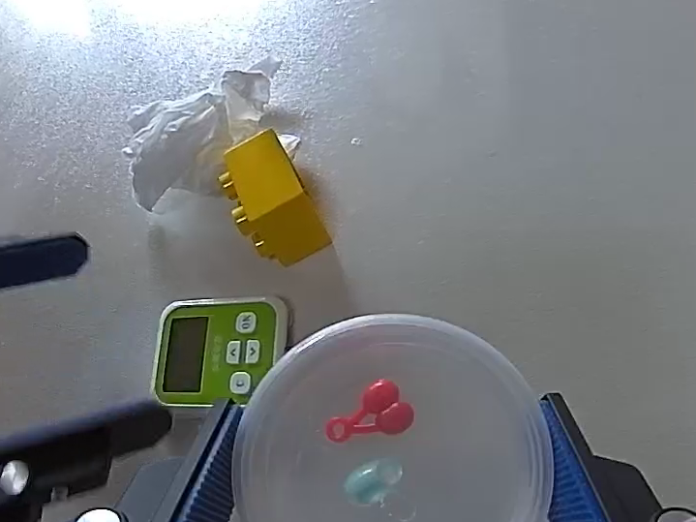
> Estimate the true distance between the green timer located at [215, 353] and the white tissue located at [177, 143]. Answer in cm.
7.4 centimeters
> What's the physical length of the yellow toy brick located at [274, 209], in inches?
1.7 inches
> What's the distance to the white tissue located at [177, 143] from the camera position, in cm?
19.7 centimeters
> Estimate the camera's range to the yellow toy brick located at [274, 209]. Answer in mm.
175 millimeters
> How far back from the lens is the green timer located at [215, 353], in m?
0.185 meters
